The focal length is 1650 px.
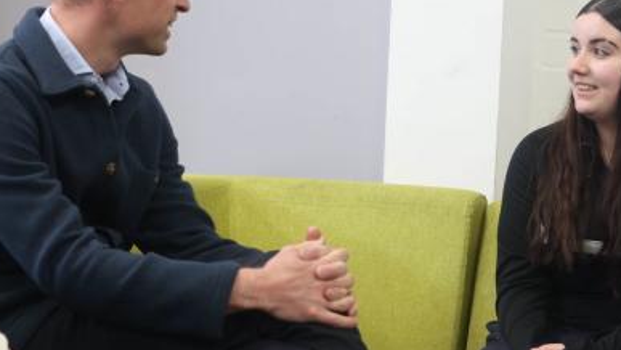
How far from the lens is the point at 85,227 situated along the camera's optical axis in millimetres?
2412

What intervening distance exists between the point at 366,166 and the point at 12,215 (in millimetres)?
1680

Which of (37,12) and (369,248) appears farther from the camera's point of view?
(369,248)

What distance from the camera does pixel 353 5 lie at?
396cm

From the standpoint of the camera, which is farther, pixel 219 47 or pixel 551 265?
pixel 219 47

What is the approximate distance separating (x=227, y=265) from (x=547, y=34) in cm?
160

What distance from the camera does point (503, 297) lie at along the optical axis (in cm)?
285

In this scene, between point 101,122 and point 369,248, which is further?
point 369,248

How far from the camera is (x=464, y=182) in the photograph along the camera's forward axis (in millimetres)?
3639

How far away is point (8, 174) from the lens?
2.35m

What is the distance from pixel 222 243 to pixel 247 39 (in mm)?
1358

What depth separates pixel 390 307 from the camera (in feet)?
10.5

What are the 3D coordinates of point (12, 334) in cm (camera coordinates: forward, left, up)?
(242, 43, -23)

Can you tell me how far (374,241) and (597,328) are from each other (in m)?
0.60

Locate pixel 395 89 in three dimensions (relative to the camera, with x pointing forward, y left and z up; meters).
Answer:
(3.72, -0.19, 0.19)

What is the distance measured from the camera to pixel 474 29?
3.62 meters

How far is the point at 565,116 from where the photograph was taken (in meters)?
2.86

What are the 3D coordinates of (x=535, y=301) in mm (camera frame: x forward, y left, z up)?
(2822, -386, -217)

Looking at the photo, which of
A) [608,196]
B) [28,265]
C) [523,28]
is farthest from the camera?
[523,28]

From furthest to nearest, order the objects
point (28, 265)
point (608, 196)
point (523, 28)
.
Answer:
point (523, 28) → point (608, 196) → point (28, 265)

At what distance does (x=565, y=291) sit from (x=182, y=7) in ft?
2.68

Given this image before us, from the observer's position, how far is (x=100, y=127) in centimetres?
256

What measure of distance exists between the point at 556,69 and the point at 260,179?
78 cm
